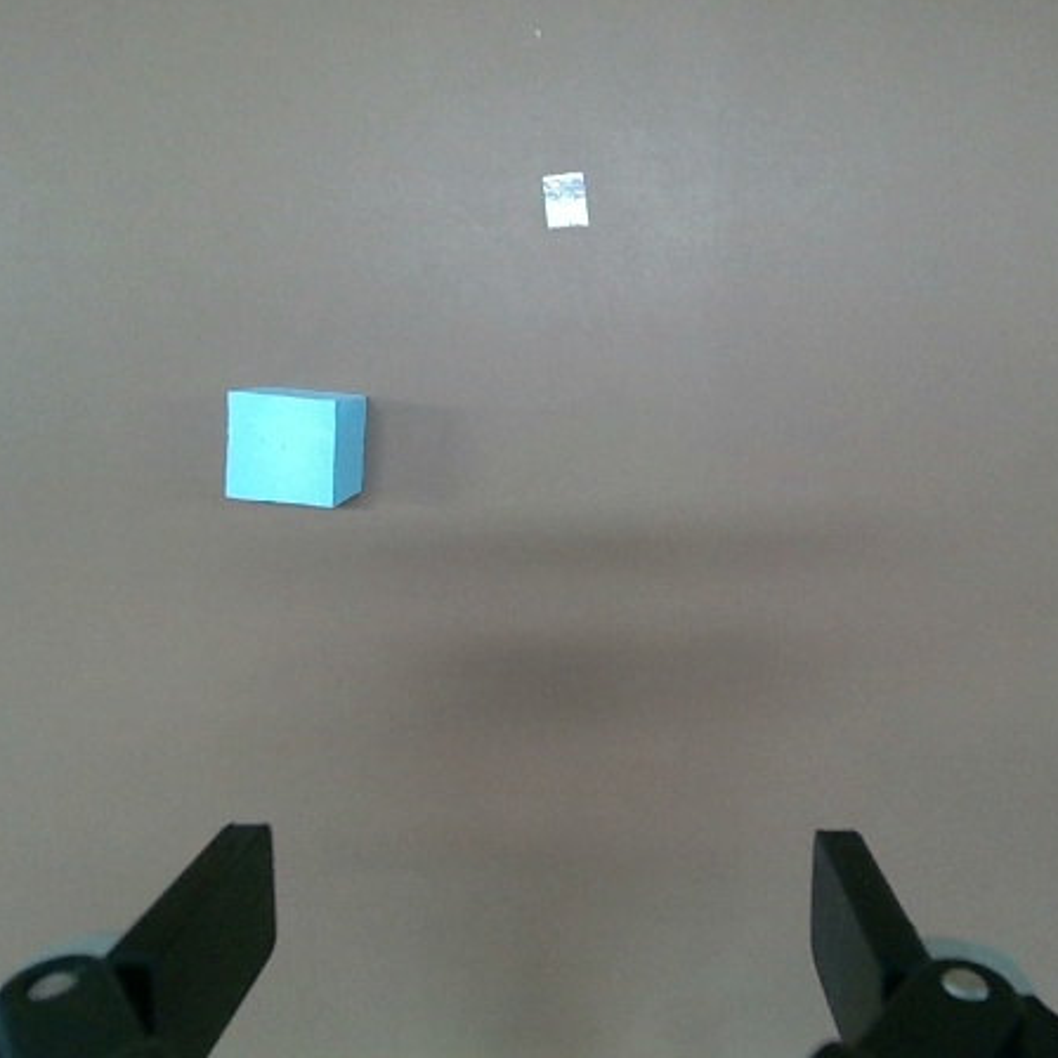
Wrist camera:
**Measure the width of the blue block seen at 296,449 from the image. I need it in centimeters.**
7.4 cm.

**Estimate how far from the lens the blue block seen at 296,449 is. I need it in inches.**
19.9 in.

